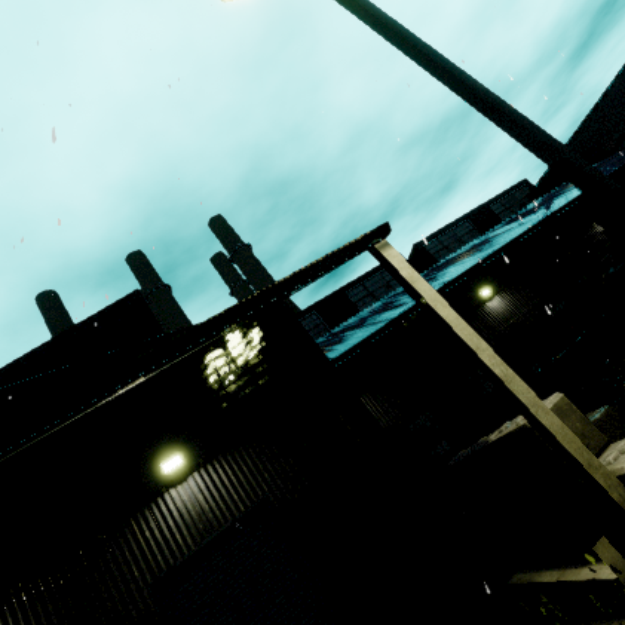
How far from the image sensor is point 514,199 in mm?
30800

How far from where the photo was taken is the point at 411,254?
28165 mm

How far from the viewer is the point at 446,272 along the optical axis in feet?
58.9

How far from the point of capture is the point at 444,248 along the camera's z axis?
1100 inches

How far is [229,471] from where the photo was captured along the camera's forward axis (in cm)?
1173

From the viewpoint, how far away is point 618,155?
992 inches

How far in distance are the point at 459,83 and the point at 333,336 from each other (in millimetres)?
13894

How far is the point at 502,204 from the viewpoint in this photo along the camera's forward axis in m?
30.4

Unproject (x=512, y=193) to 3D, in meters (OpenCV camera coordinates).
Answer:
(13.36, -8.08, 31.06)

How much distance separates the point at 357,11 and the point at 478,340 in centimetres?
495

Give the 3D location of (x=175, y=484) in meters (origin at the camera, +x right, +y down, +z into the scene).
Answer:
(-3.14, 3.85, 11.44)

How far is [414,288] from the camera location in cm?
765

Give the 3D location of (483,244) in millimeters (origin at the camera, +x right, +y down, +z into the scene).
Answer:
(7289, -3037, 20135)

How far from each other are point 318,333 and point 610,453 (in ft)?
57.4

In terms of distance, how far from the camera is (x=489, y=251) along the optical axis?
1677 cm
